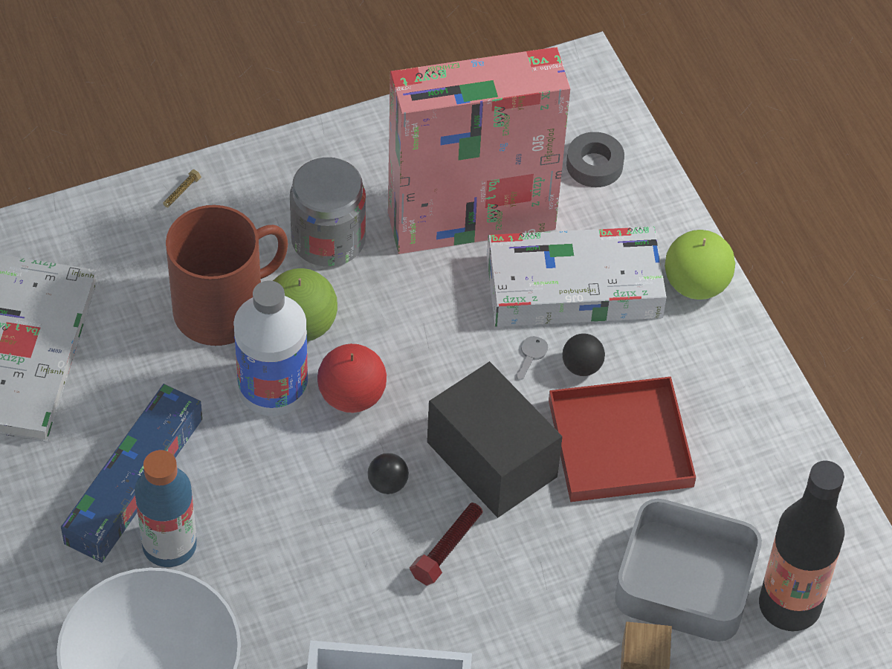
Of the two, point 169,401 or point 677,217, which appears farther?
point 677,217

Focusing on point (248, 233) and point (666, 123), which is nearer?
point (248, 233)

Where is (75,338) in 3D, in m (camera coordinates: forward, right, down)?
(2.560, -0.372, 0.004)

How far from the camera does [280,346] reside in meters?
2.43

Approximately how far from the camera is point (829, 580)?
2.35 metres

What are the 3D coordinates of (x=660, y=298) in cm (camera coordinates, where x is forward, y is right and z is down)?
(257.6, 21.6, -3.6)

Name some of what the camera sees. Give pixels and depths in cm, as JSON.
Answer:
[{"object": "box", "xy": [493, 438], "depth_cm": 242.7}]

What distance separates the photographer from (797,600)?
2.35 meters

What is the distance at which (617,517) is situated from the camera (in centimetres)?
246.9

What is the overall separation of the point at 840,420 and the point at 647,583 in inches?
45.59

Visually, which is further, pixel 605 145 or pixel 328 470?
pixel 605 145

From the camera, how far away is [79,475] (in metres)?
2.48

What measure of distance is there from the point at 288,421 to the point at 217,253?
0.20m

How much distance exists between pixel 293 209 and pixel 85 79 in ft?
4.40

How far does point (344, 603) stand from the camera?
94.73 inches

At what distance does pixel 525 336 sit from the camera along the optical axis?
8.491 feet

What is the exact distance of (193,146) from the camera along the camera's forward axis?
376.6 cm

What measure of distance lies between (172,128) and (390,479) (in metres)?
1.45
